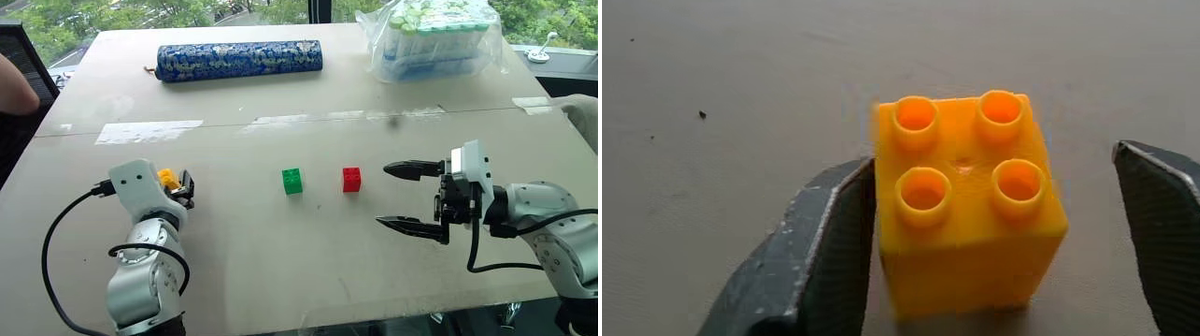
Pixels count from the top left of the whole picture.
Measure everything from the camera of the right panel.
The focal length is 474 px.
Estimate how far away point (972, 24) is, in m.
0.166
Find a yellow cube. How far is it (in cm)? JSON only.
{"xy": [965, 201], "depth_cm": 8.4}
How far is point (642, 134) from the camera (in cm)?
13.1
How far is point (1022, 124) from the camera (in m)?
0.095
